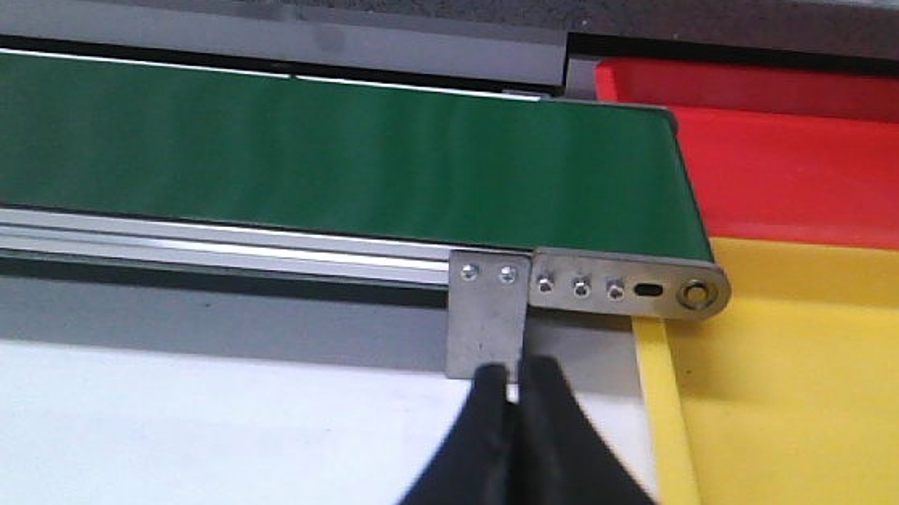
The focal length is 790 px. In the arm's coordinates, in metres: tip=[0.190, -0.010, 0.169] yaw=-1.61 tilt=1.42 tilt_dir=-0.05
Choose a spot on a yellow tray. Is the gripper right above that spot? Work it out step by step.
Yellow tray: pixel (851, 433)
Going straight down, the gripper lands: below the image
Error right in the image ≈ 0.149 m
Error up in the image ≈ 0.161 m
Image right, in the arm's axes = (cos(yaw), sin(yaw)) = (cos(-1.61), sin(-1.61)) = (-0.039, -0.999)
Image up, in the arm's axes = (-sin(yaw), cos(yaw)) = (0.999, -0.039)
Move = error right × image right + error up × image up = 0.149 × (-0.039, -0.999) + 0.161 × (0.999, -0.039) = (0.155, -0.155) m
Target = tip + move = (0.190, -0.010) + (0.155, -0.155) = (0.345, -0.165) m
Length of the move = √(0.155² + (-0.155)²) = 0.219 m
Lined up (within 0.02 m)? 0.219 ≥ 0.02, so no
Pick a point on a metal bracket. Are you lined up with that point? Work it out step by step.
Metal bracket: pixel (484, 330)
Going straight down, the gripper lands: below the image
Error right in the image ≈ -0.008 m
Error up in the image ≈ 0.183 m
Image right, in the arm's axes = (cos(yaw), sin(yaw)) = (cos(-1.61), sin(-1.61)) = (-0.039, -0.999)
Image up, in the arm's axes = (-sin(yaw), cos(yaw)) = (0.999, -0.039)
Move = error right × image right + error up × image up = -0.008 × (-0.039, -0.999) + 0.183 × (0.999, -0.039) = (0.183, 0.001) m
Target = tip + move = (0.190, -0.010) + (0.183, 0.001) = (0.373, -0.009) m
Length of the move = √(0.183² + 0.001²) = 0.183 m
Lined up (within 0.02 m)? 0.183 ≥ 0.02, so no
